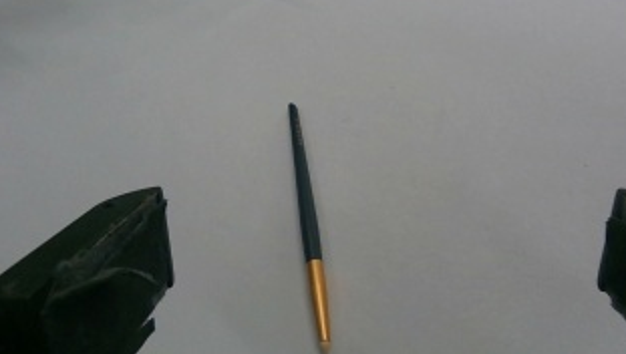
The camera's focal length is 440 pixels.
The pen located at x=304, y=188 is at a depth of 9 in.
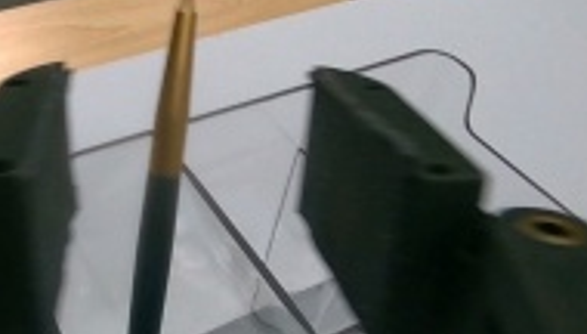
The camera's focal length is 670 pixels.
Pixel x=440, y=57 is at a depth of 8 in.
